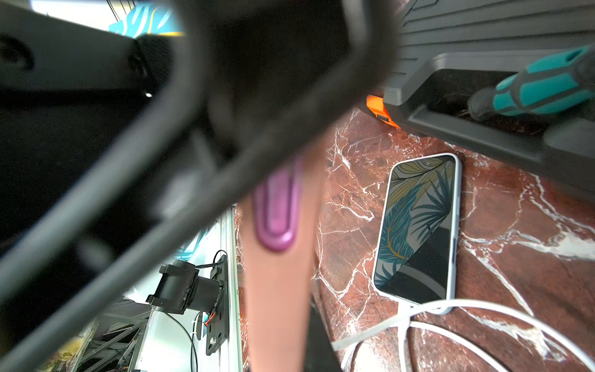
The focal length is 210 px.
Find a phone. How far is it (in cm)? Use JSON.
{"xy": [416, 252], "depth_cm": 21.4}
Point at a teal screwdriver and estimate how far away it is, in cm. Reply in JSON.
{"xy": [515, 99], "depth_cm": 12.8}
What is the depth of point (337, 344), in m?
0.238
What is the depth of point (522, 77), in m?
0.120
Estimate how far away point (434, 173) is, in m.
0.231
